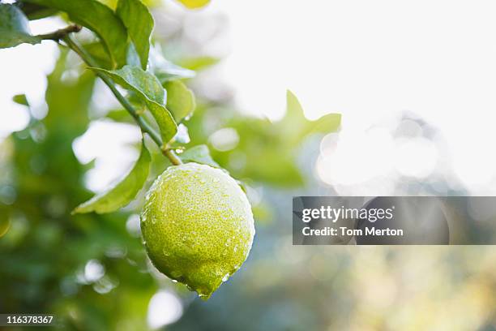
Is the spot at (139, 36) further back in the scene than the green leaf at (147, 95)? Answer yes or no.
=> Yes
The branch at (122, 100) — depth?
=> 0.447 meters
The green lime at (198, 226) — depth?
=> 0.404 meters
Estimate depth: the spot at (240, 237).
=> 0.411 meters
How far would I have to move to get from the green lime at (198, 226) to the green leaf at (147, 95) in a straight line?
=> 0.070 meters
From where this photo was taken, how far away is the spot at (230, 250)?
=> 0.410 meters
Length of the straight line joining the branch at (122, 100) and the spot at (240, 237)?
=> 0.105 meters
